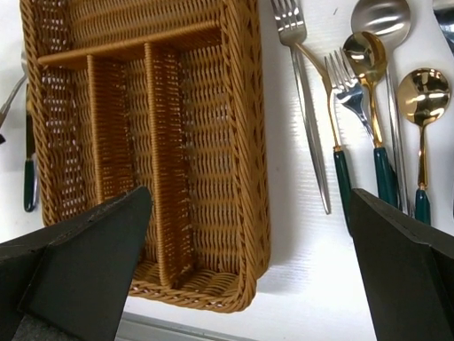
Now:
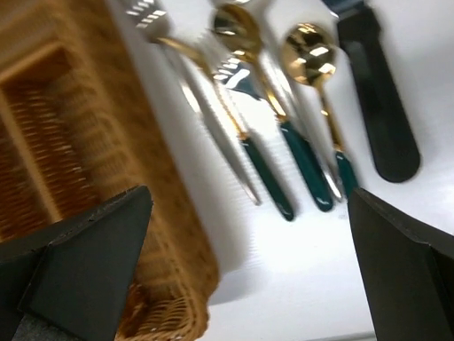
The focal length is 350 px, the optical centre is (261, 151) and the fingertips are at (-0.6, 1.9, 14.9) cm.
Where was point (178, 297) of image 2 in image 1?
[224, 272]
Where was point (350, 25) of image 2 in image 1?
out of view
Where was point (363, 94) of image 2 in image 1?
out of view
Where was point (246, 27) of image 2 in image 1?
[376, 56]
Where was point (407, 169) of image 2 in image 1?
out of view
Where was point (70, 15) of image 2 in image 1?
[233, 3]
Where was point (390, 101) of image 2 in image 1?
out of view
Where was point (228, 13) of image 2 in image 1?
[367, 41]
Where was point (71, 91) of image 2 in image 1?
[199, 64]
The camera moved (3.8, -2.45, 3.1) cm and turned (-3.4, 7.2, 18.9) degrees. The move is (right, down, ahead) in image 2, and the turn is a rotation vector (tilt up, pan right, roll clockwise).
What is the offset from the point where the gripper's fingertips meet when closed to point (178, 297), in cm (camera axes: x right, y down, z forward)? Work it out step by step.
Match in image 1: (224, 272)
Lens distortion: small
With the camera's turn undone = (224, 272) rotated by (3.4, -7.2, -18.9) degrees = (219, 264)
Shift in x = 219 - 178 = 41 px
Pixels from centre = 219 - 261 = -42 px
Depth = (focal length × move right - pixels from centre × move ahead) / shift = (350 × 3.8 - (-42) × 3.1) / 41 = (1330 - (-130.2)) / 41 = 1460.2 / 41 = 35.6 cm
Right of the camera ≈ -8.5 cm
Down from the camera ≈ 15.0 cm
From the fingertips = (right, down, depth) - fingertips = (-8.5, 15.0, 35.6) - (-0.6, 1.9, 14.9) = (-7.9, 13.1, 20.7) cm
Between the fingers? no
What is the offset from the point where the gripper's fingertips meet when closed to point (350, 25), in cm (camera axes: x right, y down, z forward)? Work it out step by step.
Match in image 1: out of view, so can't triangulate
Depth by eye ≈ 24.9 cm
Right of the camera ≈ 6.4 cm
Down from the camera ≈ -9.1 cm
From the fingertips = (right, down, depth) - fingertips = (6.4, -9.1, 24.9) - (-0.6, 1.9, 14.9) = (7.0, -11.0, 10.0) cm
Between the fingers? no
